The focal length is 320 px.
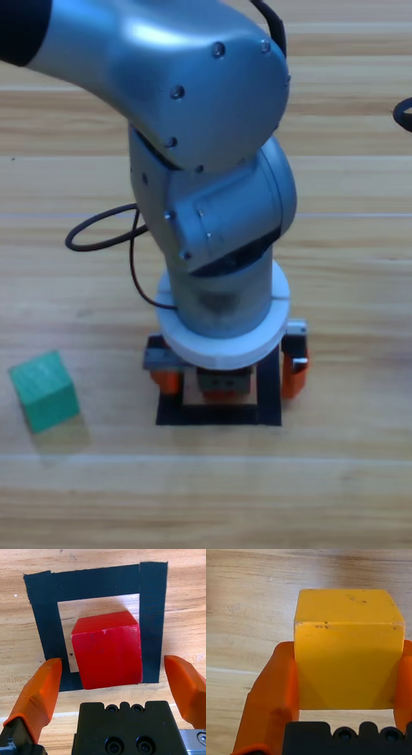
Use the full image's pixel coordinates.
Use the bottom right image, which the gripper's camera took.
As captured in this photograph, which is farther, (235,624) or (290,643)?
(235,624)

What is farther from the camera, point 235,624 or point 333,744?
point 235,624

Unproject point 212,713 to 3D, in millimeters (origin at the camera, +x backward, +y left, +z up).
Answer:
(-285, 82, -52)

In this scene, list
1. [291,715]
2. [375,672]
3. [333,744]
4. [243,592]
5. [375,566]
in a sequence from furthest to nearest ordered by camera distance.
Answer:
1. [243,592]
2. [375,566]
3. [375,672]
4. [291,715]
5. [333,744]

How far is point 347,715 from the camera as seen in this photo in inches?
10.29

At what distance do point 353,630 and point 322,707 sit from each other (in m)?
0.037

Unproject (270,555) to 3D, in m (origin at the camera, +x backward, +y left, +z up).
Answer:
(-0.229, 0.027, 0.069)

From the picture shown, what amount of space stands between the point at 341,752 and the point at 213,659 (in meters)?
0.209

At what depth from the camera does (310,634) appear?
12.0 cm

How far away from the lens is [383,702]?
5.24 inches

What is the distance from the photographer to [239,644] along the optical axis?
0.846 feet

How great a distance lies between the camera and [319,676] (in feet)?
0.421

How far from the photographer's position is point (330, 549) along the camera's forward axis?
22.1 centimetres

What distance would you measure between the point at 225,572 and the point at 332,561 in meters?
0.080

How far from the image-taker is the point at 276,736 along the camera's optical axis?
9.6 cm

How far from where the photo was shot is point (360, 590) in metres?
0.146

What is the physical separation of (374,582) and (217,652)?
13.5 centimetres

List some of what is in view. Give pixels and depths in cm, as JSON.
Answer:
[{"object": "yellow cube", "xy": [348, 645], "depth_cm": 12.1}]
